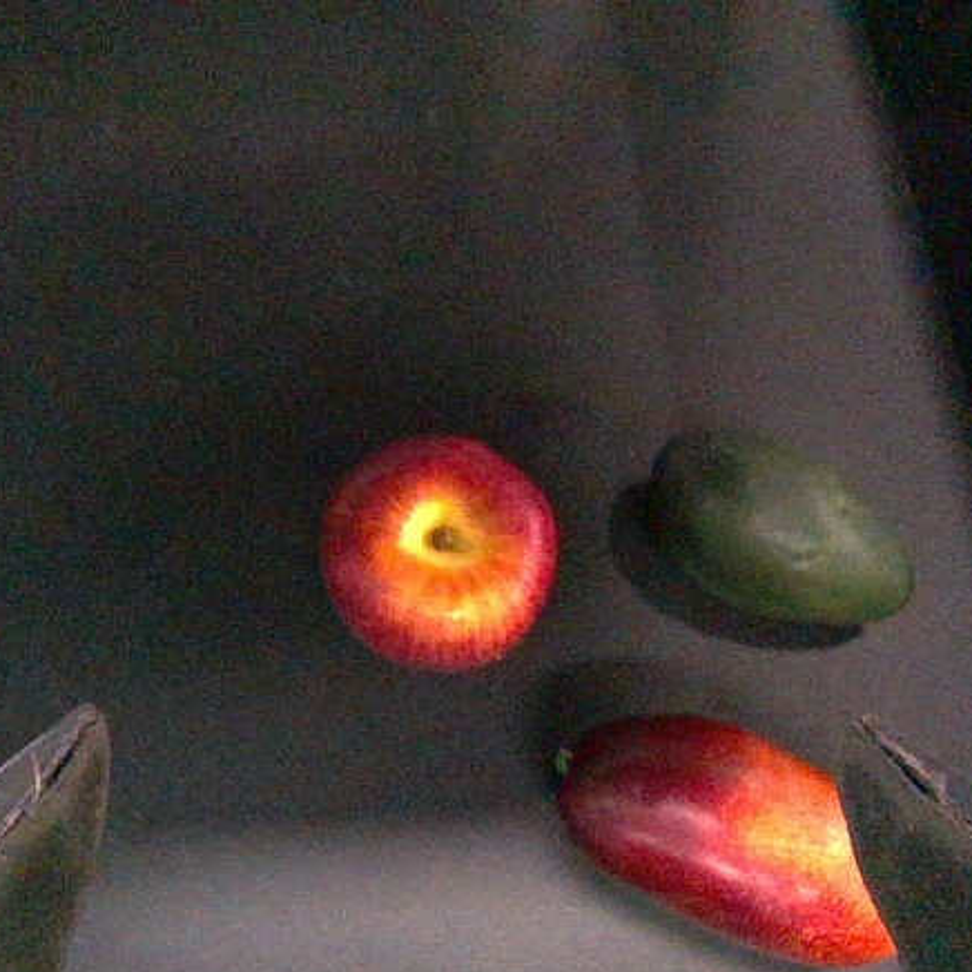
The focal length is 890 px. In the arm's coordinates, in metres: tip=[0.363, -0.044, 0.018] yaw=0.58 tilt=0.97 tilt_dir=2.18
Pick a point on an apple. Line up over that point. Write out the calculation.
Apple: pixel (438, 549)
Where the gripper would land: (438, 891)
Offset right in the picture ~ -0.001 m
Offset up in the picture ~ 0.101 m
Picture right, in the arm's axes = (cos(yaw), sin(yaw)) = (cos(0.58), sin(0.58)) = (0.836, 0.548)
Picture up, in the arm's axes = (-sin(yaw), cos(yaw)) = (-0.548, 0.836)
Move = offset right * picture right + offset up * picture up = -0.001 * (0.836, 0.548) + 0.101 * (-0.548, 0.836) = (-0.056, 0.084) m
Target = tip + move = (0.363, -0.044) + (-0.056, 0.084) = (0.307, 0.040) m
Distance to move = sqrt((-0.056)**2 + 0.084**2) = 0.101 m
Lined up already (within 0.02 m)? 0.101 >= 0.02, so no
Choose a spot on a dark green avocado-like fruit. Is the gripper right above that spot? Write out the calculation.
Dark green avocado-like fruit: pixel (781, 531)
Where the gripper would land: (438, 891)
Offset right in the picture ~ 0.115 m
Offset up in the picture ~ 0.112 m
Picture right, in the arm's axes = (cos(yaw), sin(yaw)) = (cos(0.58), sin(0.58)) = (0.836, 0.548)
Picture up, in the arm's axes = (-sin(yaw), cos(yaw)) = (-0.548, 0.836)
Move = offset right * picture right + offset up * picture up = 0.115 * (0.836, 0.548) + 0.112 * (-0.548, 0.836) = (0.035, 0.157) m
Target = tip + move = (0.363, -0.044) + (0.035, 0.157) = (0.398, 0.113) m
Distance to move = sqrt(0.035**2 + 0.157**2) = 0.161 m
Lined up (within 0.02 m)? 0.161 >= 0.02, so no
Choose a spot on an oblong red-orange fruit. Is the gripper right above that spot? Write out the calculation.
Oblong red-orange fruit: pixel (723, 837)
Where the gripper would land: (438, 891)
Offset right in the picture ~ 0.083 m
Offset up in the picture ~ 0.013 m
Picture right, in the arm's axes = (cos(yaw), sin(yaw)) = (cos(0.58), sin(0.58)) = (0.836, 0.548)
Picture up, in the arm's axes = (-sin(yaw), cos(yaw)) = (-0.548, 0.836)
Move = offset right * picture right + offset up * picture up = 0.083 * (0.836, 0.548) + 0.013 * (-0.548, 0.836) = (0.062, 0.056) m
Target = tip + move = (0.363, -0.044) + (0.062, 0.056) = (0.425, 0.012) m
Distance to move = sqrt(0.062**2 + 0.056**2) = 0.084 m
Lined up (within 0.02 m)? 0.084 >= 0.02, so no
